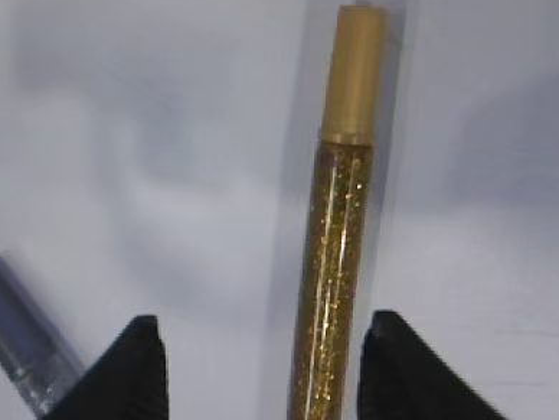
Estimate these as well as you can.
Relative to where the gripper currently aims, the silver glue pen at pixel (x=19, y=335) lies 6.5 cm left and 4.5 cm down.
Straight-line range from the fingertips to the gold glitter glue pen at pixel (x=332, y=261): 5.6 cm.
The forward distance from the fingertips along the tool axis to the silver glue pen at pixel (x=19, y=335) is 6.2 cm.
